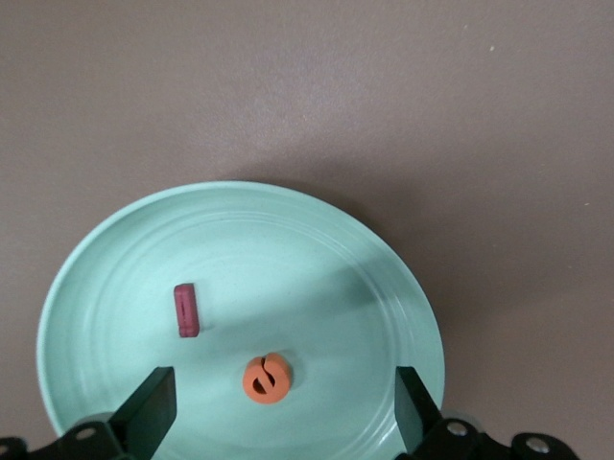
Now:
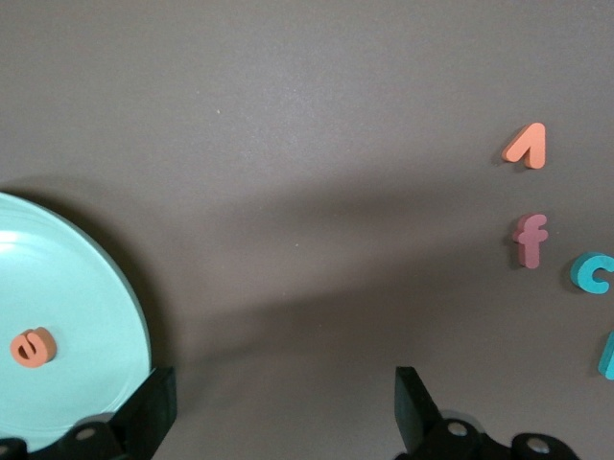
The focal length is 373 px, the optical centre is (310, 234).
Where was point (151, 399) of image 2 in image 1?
on the gripper
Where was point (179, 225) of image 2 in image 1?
[443, 199]
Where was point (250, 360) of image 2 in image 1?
[528, 354]
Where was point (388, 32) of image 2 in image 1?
out of view
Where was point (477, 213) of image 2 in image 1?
out of view
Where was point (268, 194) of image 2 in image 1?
[553, 144]
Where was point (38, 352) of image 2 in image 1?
[278, 381]
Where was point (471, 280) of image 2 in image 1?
out of view
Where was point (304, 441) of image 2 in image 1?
[593, 444]
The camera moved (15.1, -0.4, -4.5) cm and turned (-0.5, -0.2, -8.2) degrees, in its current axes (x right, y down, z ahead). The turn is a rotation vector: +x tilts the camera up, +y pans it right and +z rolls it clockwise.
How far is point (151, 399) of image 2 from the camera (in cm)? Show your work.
Same point in image 1: it moves with the camera, so can't triangulate
Estimated depth ≈ 12.7 cm
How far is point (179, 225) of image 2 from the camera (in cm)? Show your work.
Same point in image 1: (443, 199)
Lens distortion: small
Corrected for the turn = (443, 199) rotated by (0.5, 0.2, 8.2) degrees = (448, 215)
Parallax in x = 448 - 179 = 269 px
Pixels from centre = 448 - 310 = 138 px
Depth = (focal length · move right - pixels from centre · move ahead) / parallax = (373 · 15.1 - 138 · (-4.5)) / 269 = (5632.3 - (-621)) / 269 = 6253.3 / 269 = 23.2 cm
